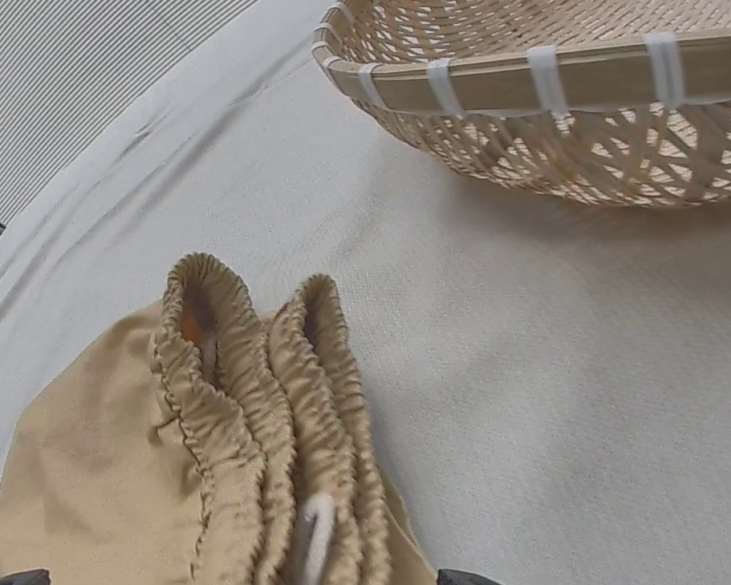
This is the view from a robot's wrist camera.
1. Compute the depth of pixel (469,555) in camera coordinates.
11.3 cm
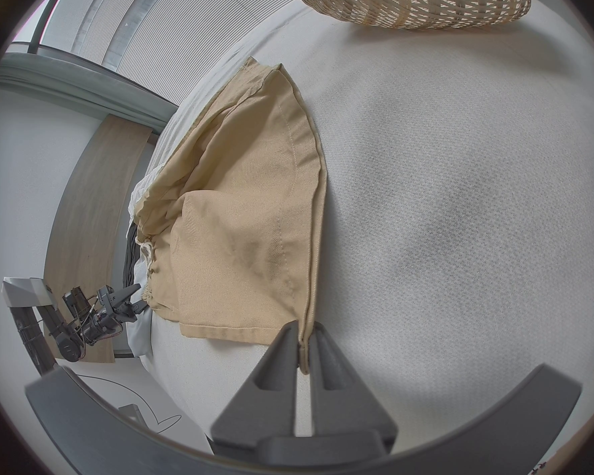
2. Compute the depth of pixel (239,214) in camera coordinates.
11.9 cm
